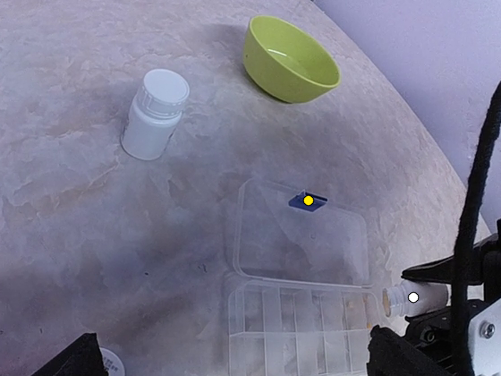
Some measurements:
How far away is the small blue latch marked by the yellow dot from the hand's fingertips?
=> 17.0 centimeters.
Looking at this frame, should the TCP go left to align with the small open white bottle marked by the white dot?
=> No.
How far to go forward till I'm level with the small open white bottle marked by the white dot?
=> 7.7 centimeters.
